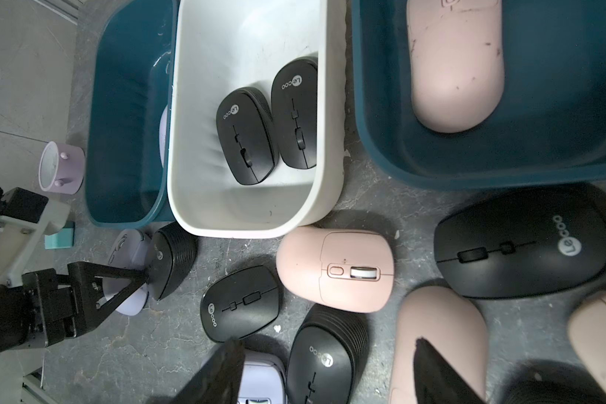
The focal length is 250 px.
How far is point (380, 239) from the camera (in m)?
0.19
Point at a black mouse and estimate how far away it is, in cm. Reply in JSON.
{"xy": [322, 374], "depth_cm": 18.9}
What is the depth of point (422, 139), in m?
0.20
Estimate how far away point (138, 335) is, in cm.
34.2
